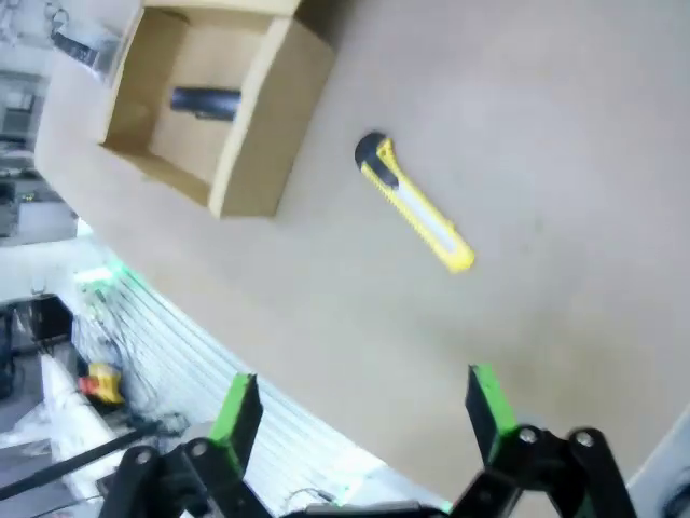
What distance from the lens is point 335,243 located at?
370 mm

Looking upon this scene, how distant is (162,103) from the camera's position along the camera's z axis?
0.453 meters

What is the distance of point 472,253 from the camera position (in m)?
0.313

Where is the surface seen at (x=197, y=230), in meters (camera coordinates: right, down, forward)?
(-0.180, -0.044, 0.450)

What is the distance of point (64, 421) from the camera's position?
80.2 centimetres

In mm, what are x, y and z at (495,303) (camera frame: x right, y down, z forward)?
(126, 32, 311)

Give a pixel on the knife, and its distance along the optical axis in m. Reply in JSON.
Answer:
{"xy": [415, 206], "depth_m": 0.328}

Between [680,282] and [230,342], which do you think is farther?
[230,342]

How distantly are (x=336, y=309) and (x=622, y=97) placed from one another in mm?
327

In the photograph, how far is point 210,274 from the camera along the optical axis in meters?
0.448

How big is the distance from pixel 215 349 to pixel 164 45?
0.501 metres

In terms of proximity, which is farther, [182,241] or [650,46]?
[182,241]

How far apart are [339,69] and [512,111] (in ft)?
0.552

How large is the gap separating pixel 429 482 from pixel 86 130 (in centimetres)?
74.1

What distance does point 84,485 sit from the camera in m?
0.876

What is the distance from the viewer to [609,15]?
0.231m

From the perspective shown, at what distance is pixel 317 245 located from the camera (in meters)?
0.379

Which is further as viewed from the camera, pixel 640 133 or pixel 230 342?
pixel 230 342
